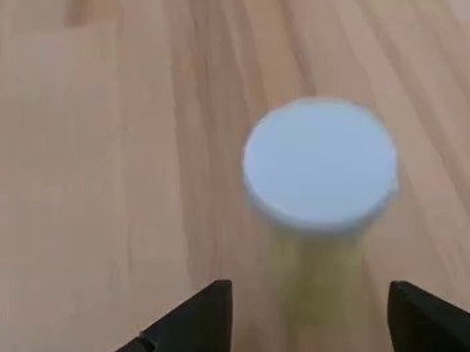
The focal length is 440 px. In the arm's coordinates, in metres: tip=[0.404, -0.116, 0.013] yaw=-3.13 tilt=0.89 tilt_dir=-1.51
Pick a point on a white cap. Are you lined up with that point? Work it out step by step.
White cap: pixel (321, 154)
Where the gripper would land if lowered vertically: (316, 297)
Error right in the image ≈ 0.001 m
Error up in the image ≈ 0.009 m
Image right, in the arm's axes = (cos(yaw), sin(yaw)) = (cos(-3.13), sin(-3.13)) = (-1.000, -0.012)
Image up, in the arm's axes = (-sin(yaw), cos(yaw)) = (0.012, -1.000)
Move = error right * image right + error up * image up = 0.001 * (-1.000, -0.012) + 0.009 * (0.012, -1.000) = (-0.001, -0.009) m
Target = tip + move = (0.404, -0.116) + (-0.001, -0.009) = (0.403, -0.125) m
Length of the move = sqrt((-0.001)^2 + (-0.009)^2) = 0.009 m
Lined up (within 0.02 m)? 0.009 < 0.02, so yes
